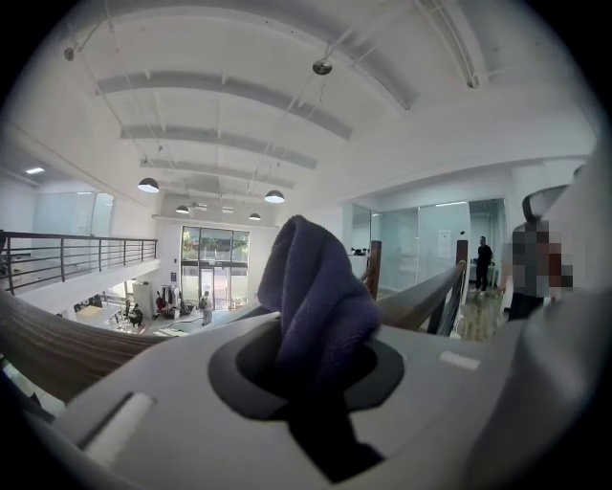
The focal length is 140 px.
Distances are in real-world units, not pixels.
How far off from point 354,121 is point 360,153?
26.08 inches

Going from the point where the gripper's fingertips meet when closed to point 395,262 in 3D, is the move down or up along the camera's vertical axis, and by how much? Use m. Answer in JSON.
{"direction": "down", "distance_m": 0.442}

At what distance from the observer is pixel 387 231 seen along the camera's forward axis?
380.5 cm

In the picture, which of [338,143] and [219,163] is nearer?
[338,143]

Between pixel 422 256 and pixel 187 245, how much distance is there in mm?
8387

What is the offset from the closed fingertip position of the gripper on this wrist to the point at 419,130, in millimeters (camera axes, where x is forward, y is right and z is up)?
(1340, 1681, 1723)

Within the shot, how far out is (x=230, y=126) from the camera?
2385 millimetres

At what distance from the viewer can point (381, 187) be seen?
213.0 centimetres

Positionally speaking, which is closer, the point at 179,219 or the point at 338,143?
the point at 338,143

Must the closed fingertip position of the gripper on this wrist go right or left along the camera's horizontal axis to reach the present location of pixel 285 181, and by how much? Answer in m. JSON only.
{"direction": "left", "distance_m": 0.642}

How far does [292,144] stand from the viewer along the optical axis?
3.080 m

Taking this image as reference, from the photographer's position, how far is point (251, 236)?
22.442 ft

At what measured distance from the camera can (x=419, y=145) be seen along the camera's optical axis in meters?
1.505

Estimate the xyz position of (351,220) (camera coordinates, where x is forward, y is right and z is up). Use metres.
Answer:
(3.344, 1.137, 0.576)

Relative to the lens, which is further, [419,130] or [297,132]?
[297,132]

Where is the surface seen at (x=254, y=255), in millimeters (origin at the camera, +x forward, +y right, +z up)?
(6930, -2407, -512)

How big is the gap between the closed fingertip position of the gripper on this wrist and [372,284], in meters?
2.481

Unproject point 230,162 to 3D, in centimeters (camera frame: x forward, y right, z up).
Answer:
(355.7, -207.0, 235.0)

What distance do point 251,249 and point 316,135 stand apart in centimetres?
563.6

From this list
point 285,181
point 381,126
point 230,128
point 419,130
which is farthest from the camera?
point 285,181

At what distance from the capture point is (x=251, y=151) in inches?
117.82

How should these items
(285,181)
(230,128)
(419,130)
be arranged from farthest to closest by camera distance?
(285,181), (230,128), (419,130)

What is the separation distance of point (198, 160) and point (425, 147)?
16.802ft

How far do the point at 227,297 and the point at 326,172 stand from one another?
22.373 ft

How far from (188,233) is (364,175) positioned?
273.90 inches

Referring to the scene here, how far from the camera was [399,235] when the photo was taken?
3.507 metres

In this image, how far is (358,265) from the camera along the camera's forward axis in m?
2.176
